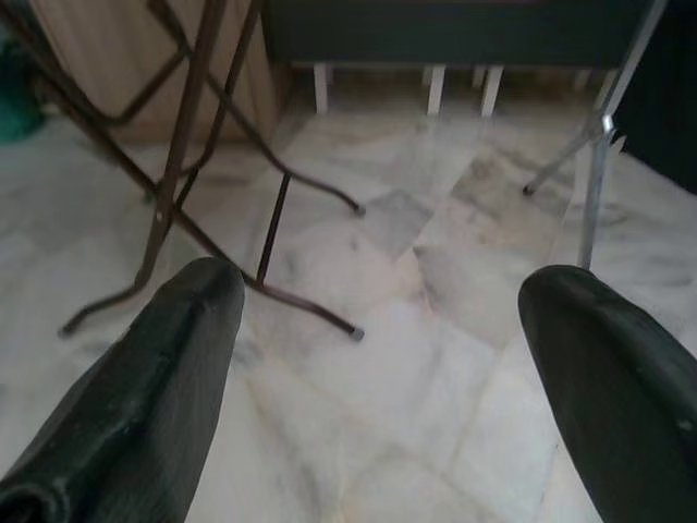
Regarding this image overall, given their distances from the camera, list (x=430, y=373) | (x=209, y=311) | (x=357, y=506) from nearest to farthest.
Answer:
(x=209, y=311)
(x=357, y=506)
(x=430, y=373)

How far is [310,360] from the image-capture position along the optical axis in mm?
893

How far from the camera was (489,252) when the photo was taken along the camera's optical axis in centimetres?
110.1

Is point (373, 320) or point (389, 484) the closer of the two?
point (389, 484)

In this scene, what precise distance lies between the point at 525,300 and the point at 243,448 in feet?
2.55

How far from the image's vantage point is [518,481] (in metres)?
0.73

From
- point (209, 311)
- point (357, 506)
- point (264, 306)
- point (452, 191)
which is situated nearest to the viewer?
point (209, 311)

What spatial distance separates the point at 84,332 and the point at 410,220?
80.1cm

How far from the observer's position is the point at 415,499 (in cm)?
71.7

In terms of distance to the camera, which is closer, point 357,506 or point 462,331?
point 357,506

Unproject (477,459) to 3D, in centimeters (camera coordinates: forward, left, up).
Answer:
(76.0, -21.5, -34.1)

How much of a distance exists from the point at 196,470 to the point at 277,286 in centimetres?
96.1

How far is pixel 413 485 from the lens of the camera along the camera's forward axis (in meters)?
0.73

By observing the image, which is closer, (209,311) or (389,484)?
(209,311)

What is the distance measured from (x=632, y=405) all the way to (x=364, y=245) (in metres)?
1.05

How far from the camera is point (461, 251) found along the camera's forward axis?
1101 mm

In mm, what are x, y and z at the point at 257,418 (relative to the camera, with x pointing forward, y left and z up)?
(811, 172, -290)

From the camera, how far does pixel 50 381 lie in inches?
33.72

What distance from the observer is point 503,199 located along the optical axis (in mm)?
1244

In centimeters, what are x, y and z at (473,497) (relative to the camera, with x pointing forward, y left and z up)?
(71.7, -19.6, -38.4)

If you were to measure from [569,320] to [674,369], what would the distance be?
22 millimetres

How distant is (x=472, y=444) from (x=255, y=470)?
37.5 cm

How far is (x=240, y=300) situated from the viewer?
103 millimetres
